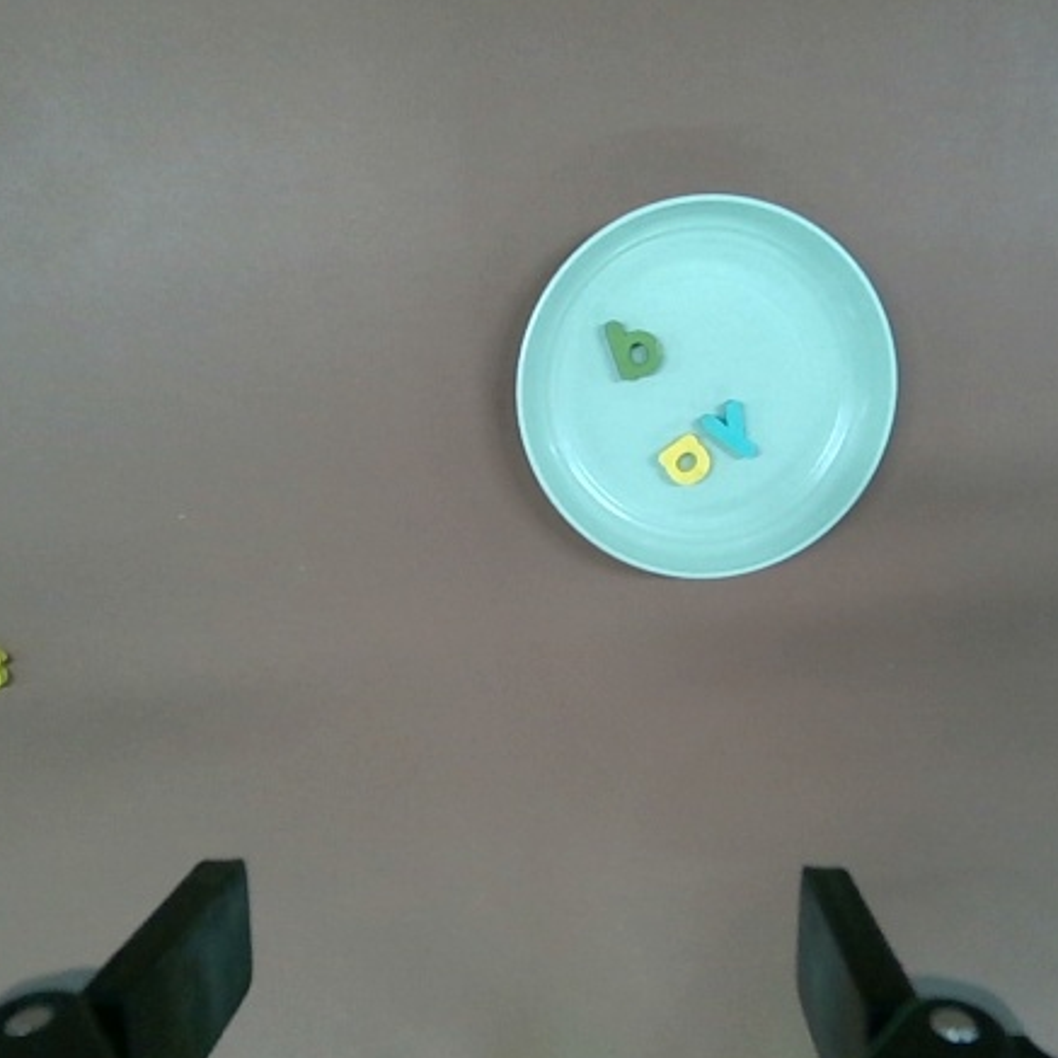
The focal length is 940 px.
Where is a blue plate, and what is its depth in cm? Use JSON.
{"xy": [763, 318], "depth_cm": 49.7}
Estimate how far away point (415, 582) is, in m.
0.535
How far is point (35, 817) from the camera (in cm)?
56.8
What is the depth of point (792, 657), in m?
0.552
